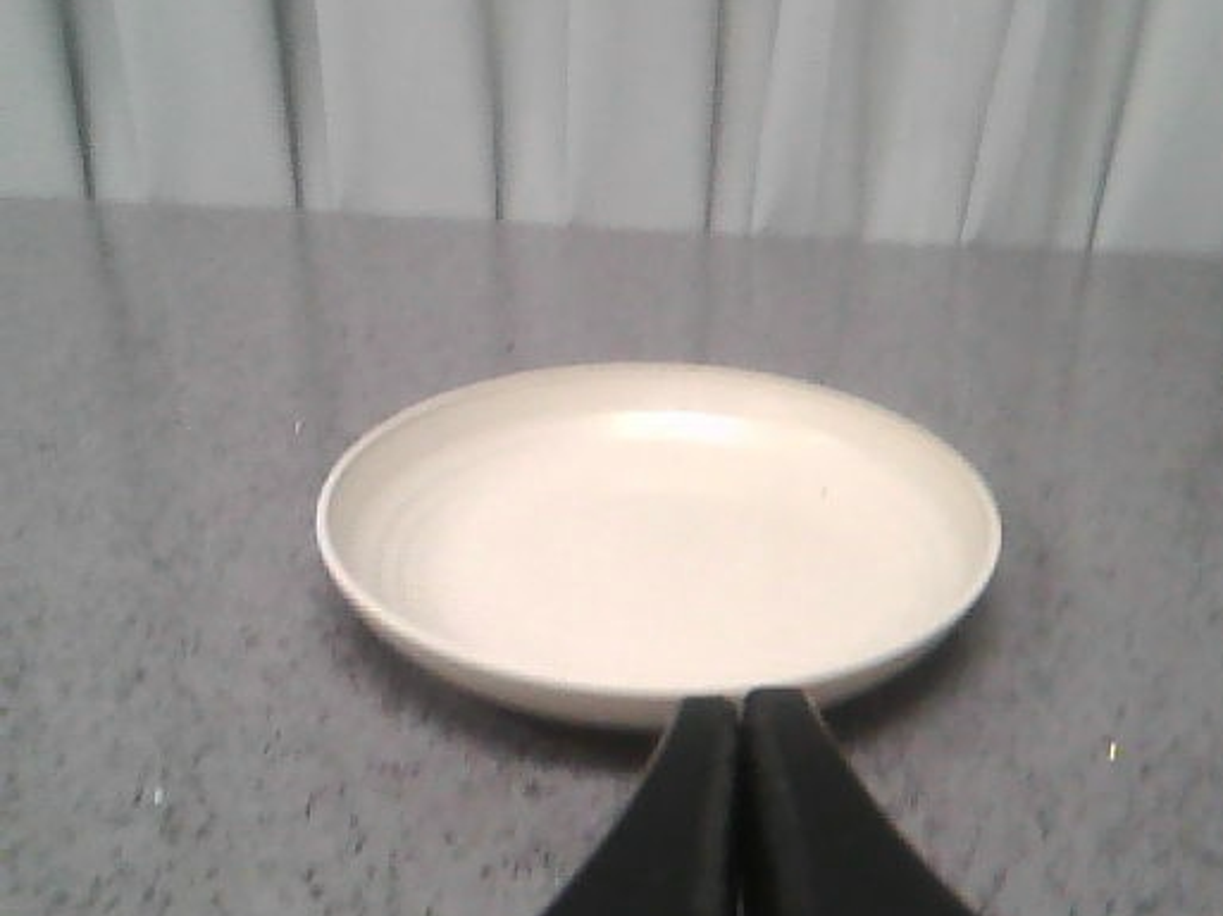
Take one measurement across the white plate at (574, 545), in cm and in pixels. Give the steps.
Real size ≈ 18.4 cm
Edges: (320, 545), (997, 545)
Apparent size = 997 - 320 = 677 px
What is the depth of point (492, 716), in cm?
29.7
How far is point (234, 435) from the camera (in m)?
0.439
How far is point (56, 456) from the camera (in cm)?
41.6
